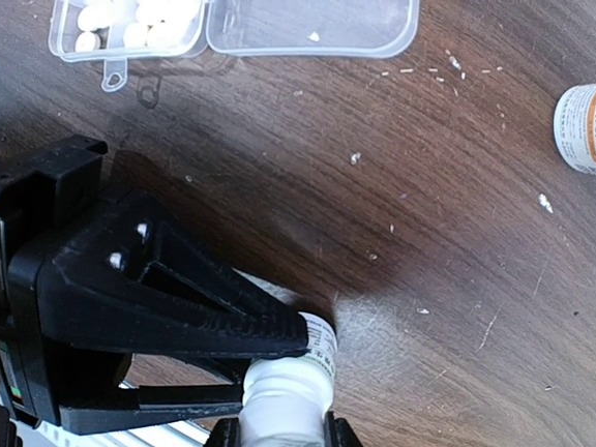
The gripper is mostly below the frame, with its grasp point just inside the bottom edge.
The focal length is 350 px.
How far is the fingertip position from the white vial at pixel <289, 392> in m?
0.013 meters
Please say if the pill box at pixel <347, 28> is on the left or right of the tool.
Right
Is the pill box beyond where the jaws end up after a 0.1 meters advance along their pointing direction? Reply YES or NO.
NO
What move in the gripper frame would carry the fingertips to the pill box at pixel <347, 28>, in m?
Right 0.022 meters, then up 0.114 meters, then forward 0.060 meters
